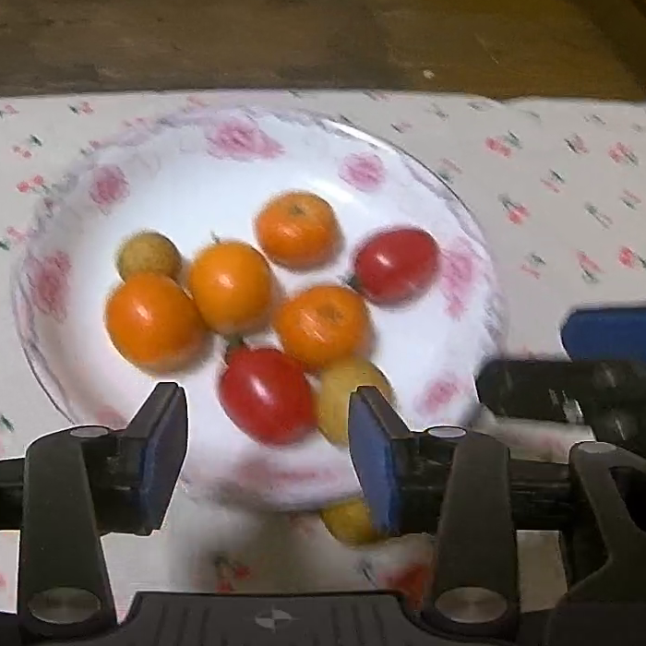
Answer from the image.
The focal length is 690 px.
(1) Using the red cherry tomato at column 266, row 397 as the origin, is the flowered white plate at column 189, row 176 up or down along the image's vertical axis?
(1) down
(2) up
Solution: 2
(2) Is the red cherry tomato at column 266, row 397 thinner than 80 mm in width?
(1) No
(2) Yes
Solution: 2
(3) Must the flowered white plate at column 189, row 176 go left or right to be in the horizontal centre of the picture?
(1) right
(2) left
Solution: 1
